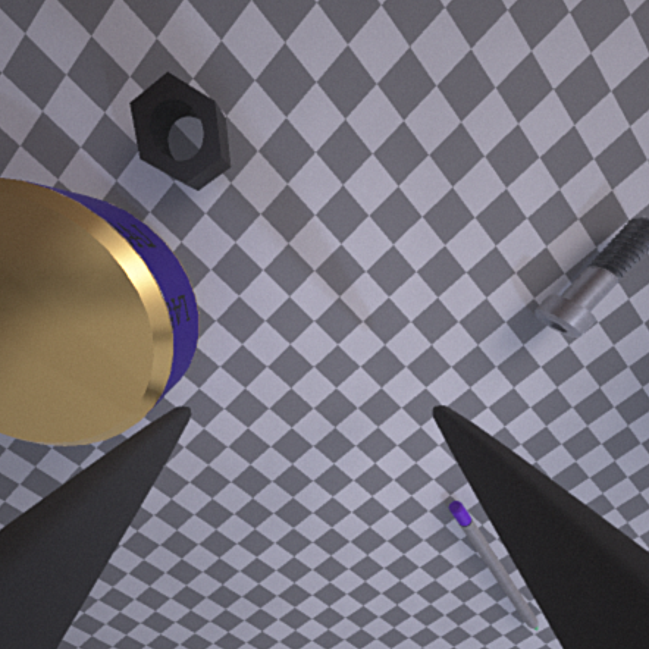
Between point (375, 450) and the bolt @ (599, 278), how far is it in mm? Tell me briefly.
Estimated: 113 mm.
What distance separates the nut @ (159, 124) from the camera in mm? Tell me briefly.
108 mm, roughly.
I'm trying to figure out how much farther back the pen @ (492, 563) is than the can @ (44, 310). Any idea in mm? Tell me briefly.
Around 68 mm, I think.
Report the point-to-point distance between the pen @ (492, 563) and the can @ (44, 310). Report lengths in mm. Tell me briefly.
Roughly 229 mm in a straight line.
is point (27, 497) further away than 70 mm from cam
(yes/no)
Yes
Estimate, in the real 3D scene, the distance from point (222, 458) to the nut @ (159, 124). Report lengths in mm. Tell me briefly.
Around 135 mm.
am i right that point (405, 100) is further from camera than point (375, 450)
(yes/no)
No
